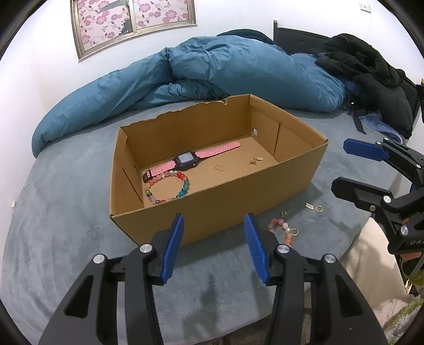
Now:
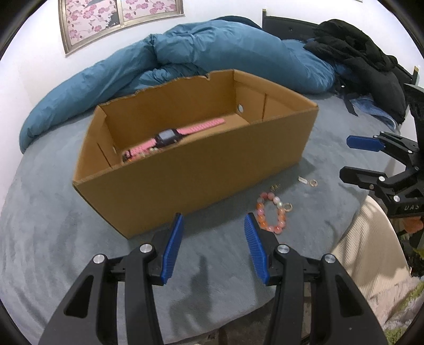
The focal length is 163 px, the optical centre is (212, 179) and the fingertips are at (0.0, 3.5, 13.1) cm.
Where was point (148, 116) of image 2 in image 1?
[168, 139]
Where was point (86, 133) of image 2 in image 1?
[113, 159]
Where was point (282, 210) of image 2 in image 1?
[290, 235]
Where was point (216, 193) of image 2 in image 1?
[233, 220]
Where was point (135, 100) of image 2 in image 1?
[156, 123]
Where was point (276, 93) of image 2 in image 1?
[290, 123]
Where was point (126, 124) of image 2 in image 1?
[146, 146]
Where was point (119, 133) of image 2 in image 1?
[139, 154]
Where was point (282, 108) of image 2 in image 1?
[295, 138]
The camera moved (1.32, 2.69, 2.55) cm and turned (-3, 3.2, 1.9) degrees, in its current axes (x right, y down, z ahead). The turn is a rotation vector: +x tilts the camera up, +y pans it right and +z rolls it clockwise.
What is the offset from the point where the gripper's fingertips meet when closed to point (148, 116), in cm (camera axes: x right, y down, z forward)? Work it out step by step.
Match in image 1: (168, 139)
Lens distortion: too large to triangulate
Depth by eye ≈ 29.0 cm
Right of the camera ≈ -12.6 cm
Down from the camera ≈ -12.4 cm
From the fingertips = (right, down, depth) − fingertips = (-12.6, -12.4, 29.0) − (0.0, 3.5, 13.1) = (-12.6, -15.9, 15.9) cm
Between the fingers? no
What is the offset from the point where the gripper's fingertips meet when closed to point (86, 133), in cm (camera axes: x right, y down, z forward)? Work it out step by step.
Match in image 1: (113, 159)
Lens distortion: too large to triangulate
Depth by eye ≈ 15.0 cm
Right of the camera ≈ -15.3 cm
Down from the camera ≈ -5.6 cm
From the fingertips = (right, down, depth) − fingertips = (-15.3, -5.6, 15.0) − (0.0, 3.5, 13.1) = (-15.3, -9.1, 1.9) cm
Between the fingers? no
